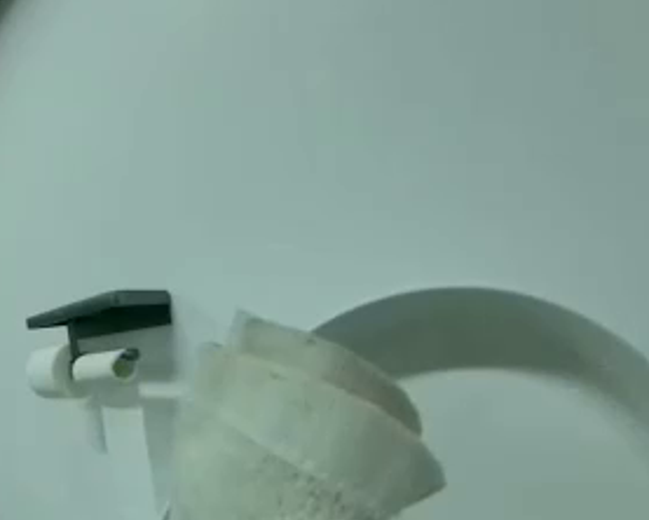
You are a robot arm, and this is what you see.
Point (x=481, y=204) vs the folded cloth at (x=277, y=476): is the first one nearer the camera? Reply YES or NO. NO.
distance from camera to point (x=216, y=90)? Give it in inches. 18.7 inches.
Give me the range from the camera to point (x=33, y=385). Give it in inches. 16.3 inches.
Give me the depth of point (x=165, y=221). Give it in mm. 480 millimetres.
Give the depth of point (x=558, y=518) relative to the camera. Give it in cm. 15.2 centimetres.
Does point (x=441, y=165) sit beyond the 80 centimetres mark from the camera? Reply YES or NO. NO.
